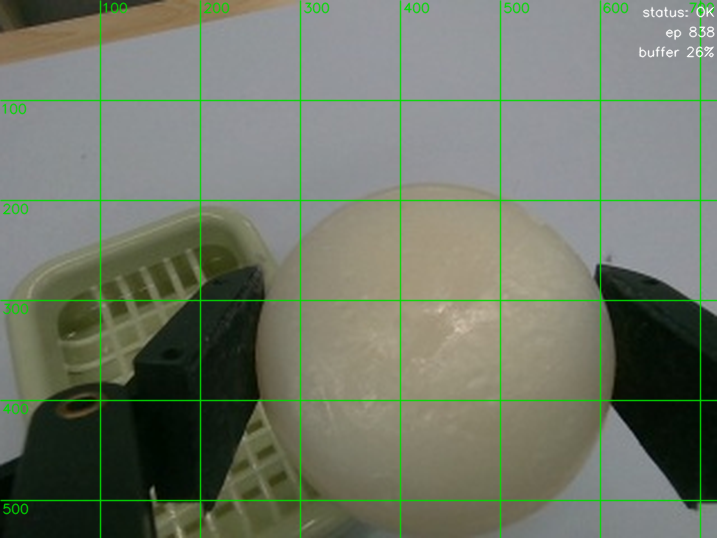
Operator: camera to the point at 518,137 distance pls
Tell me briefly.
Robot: About 261 mm from the camera.
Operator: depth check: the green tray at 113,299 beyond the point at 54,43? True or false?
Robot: false
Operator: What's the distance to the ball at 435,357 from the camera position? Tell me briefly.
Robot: Approximately 72 mm.
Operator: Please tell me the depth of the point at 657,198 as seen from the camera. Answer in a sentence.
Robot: It's about 240 mm away.
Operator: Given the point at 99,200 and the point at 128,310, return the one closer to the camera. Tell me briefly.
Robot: Looks like the point at 128,310.
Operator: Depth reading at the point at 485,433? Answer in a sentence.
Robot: The depth is 68 mm.
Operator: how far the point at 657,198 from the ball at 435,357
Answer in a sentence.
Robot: I get 225 mm.
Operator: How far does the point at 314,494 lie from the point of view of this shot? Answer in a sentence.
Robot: That's 142 mm.
